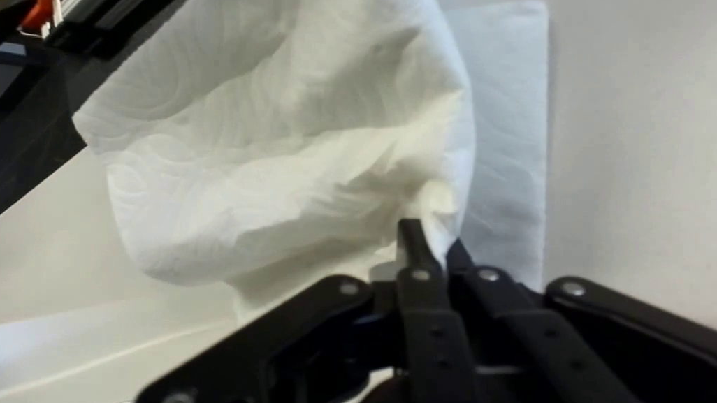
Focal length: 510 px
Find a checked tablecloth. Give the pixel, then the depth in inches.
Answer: not visible
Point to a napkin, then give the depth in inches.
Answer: x=326, y=117, 6.8 inches
